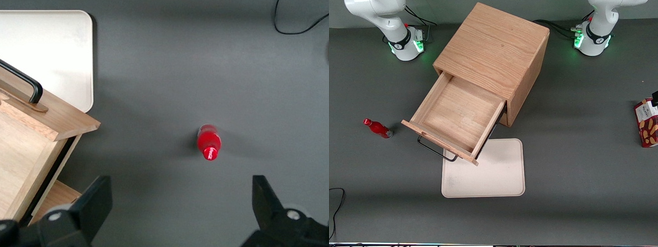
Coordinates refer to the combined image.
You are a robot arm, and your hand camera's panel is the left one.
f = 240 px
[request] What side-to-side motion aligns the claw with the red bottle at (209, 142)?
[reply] About 1.4 inches to the right, I think.
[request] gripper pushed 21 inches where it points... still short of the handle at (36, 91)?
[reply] no
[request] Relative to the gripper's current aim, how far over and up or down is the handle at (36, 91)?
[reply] 9.3 inches to the left and 1.4 inches up, then it's aligned.
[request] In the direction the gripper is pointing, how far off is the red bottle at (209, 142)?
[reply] Estimated 12.2 inches.
